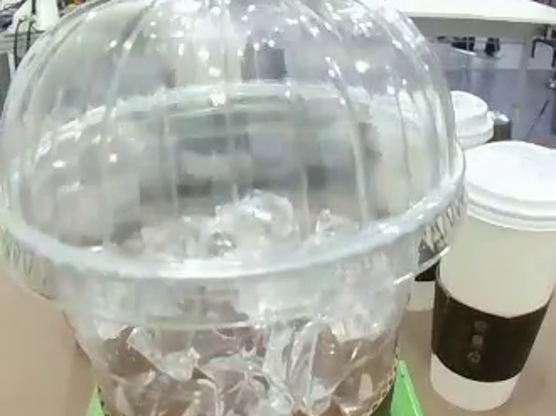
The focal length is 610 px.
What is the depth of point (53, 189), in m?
0.082
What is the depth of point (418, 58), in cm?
9.5
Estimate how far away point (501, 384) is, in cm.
37.9
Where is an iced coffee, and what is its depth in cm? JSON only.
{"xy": [233, 295], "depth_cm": 8.0}
